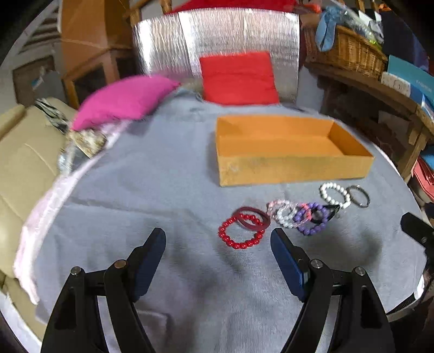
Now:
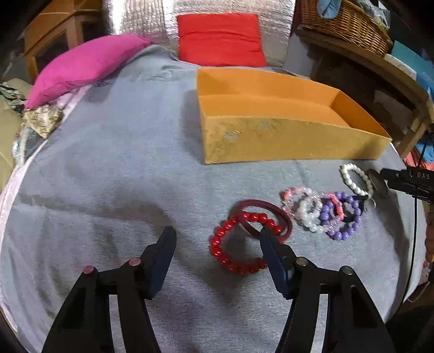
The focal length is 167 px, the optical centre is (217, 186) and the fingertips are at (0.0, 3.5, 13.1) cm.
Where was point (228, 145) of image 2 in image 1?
[234, 174]
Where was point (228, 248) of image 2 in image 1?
[229, 233]
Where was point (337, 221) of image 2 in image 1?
[306, 221]
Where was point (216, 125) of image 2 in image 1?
[225, 162]
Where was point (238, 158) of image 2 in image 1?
[241, 182]
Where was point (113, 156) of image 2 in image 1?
[154, 178]
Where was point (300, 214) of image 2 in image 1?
[278, 215]
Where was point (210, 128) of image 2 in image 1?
[223, 164]
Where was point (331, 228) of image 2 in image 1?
[300, 225]
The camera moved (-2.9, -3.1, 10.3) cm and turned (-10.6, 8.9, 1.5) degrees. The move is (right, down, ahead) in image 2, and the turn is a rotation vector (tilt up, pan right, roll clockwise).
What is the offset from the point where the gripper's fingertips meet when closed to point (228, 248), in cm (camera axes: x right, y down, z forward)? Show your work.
Same point in image 1: (229, 233)
Lens distortion: small
Without the rotation = (229, 233) rotated by (10.6, -8.9, -1.5) degrees = (204, 201)
Disparity in y = 201 - 248 = -47 px
Pixels from centre = 201 - 186 = 15 px
Depth = (focal length · move down - pixels from centre · move ahead) / disparity = (167 · (-3.1) - 15 · 10.3) / (-47) = (-517.7 - 154.5) / (-47) = -672.2 / (-47) = 14.3 cm
Right of the camera ≈ 1.0 cm
Down from the camera ≈ 5.6 cm
From the fingertips = (right, down, depth) - fingertips = (1.0, 5.6, 14.3) - (0.0, 3.5, 13.1) = (1.0, 2.1, 1.2) cm
If I closed now, would that point be between the fingertips? no
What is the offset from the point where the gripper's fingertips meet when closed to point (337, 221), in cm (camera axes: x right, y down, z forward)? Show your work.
Same point in image 1: (306, 221)
Lens distortion: too large to triangulate
Estimated depth ≈ 14.0 cm
Right of the camera ≈ 12.8 cm
Down from the camera ≈ 3.7 cm
From the fingertips = (right, down, depth) - fingertips = (12.8, 3.7, 14.0) - (0.0, 3.5, 13.1) = (12.8, 0.2, 0.9) cm
If I closed now, would that point be between the fingertips? no
